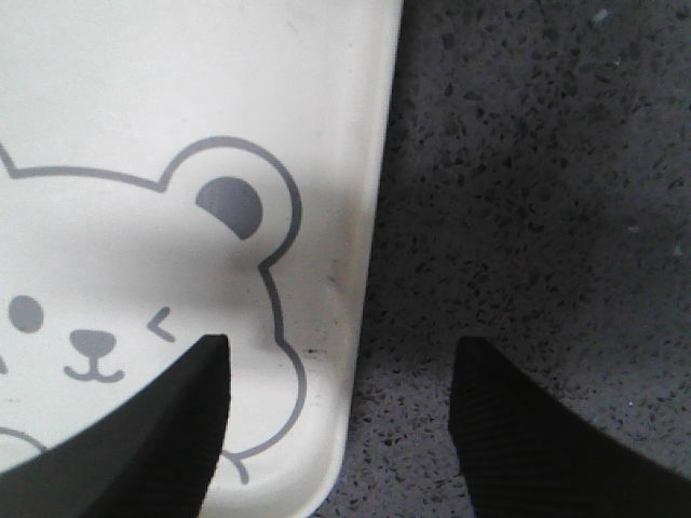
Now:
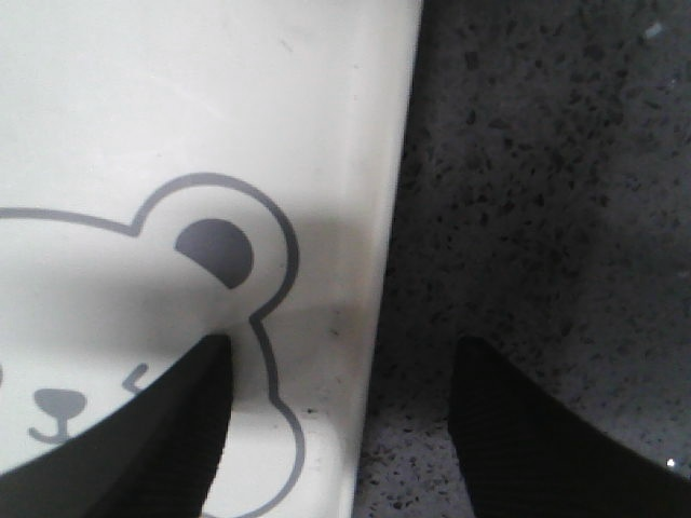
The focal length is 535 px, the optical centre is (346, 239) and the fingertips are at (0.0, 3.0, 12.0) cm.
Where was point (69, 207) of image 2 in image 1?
[106, 166]
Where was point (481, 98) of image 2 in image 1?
[456, 73]
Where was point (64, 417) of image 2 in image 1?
[95, 356]
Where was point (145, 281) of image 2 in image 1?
[169, 233]
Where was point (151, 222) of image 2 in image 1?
[176, 180]
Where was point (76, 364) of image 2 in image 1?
[107, 307]
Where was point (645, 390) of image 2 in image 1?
[605, 335]
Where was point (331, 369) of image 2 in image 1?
[329, 313]
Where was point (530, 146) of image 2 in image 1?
[499, 115]
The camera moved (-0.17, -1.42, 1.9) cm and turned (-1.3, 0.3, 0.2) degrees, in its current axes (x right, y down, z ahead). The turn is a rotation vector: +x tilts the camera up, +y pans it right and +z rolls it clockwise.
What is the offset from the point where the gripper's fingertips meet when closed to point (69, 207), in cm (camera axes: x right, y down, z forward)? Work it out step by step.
In image 1: (106, 166)
Lens distortion: small
Without the rotation = (106, 166) rotated by (1.3, -0.3, -0.2) degrees = (102, 154)
Shift in y = 154 - 207 = -53 px
Pixels from centre = 154 - 239 = -85 px
Depth = (focal length * move down - pixels from centre * move ahead) / shift = (535 * (-1.42) - (-85) * 1.9) / (-53) = (-759.7 - (-161.5)) / (-53) = -598.2 / (-53) = 11.3 cm
Right of the camera = (x - centre x) * depth / focal length = (69 - 346) * 11.3 / 535 = -5.9 cm
Down from the camera = (y - centre y) * depth / focal length = (207 - 239) * 11.3 / 535 = -0.7 cm
Offset = (right, down, depth) - fingertips = (-5.9, -0.7, 11.3) - (0.0, 3.0, 12.0) = (-5.9, -3.7, -0.7) cm
Would closing now pinch that exact spot? no
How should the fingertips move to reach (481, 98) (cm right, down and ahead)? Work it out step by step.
In image 1: (456, 73)
Lens distortion: small
Without the rotation = (456, 73) rotated by (1.3, -0.3, -0.2) degrees = (453, 59)
Shift in y = 59 - 98 = -39 px
Pixels from centre = 59 - 239 = -180 px
Depth = (focal length * move down - pixels from centre * move ahead) / shift = (535 * (-1.42) - (-180) * 1.9) / (-39) = (-759.7 - (-342)) / (-39) = -417.7 / (-39) = 10.7 cm
Right of the camera = (x - centre x) * depth / focal length = (481 - 346) * 10.7 / 535 = 2.7 cm
Down from the camera = (y - centre y) * depth / focal length = (98 - 239) * 10.7 / 535 = -2.8 cm
Offset = (right, down, depth) - fingertips = (2.7, -2.8, 10.7) - (0.0, 3.0, 12.0) = (2.7, -5.8, -1.3) cm
Would closing now pinch that exact spot? no
